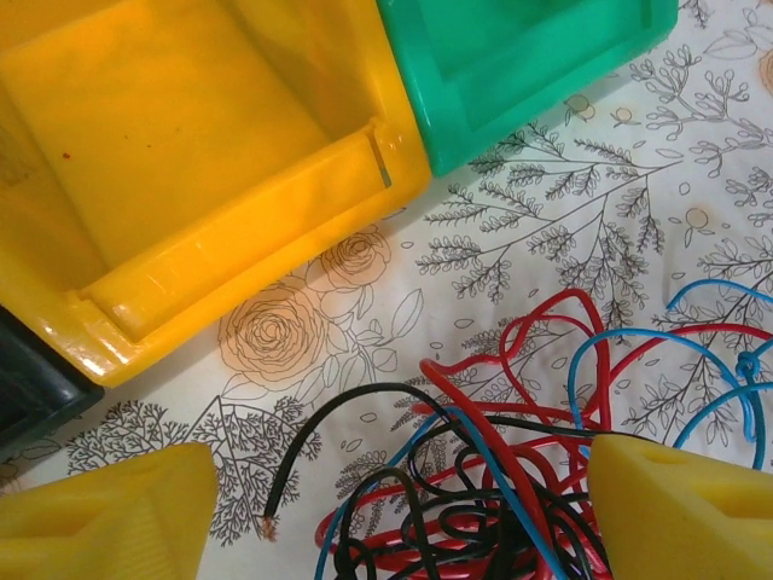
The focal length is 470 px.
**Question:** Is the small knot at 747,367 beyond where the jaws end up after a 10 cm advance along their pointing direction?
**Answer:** No

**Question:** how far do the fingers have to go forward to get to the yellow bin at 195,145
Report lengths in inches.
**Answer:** Approx. 5.0 in.

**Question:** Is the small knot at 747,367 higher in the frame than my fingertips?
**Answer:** Yes.

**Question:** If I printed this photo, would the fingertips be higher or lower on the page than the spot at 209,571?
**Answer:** The fingertips are higher in the photo.

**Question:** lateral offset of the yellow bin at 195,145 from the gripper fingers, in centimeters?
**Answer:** 8.2 cm to the left.

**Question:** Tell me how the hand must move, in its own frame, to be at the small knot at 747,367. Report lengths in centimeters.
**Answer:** It's 12.7 cm to the right, 2.7 cm down and 7.1 cm forward.

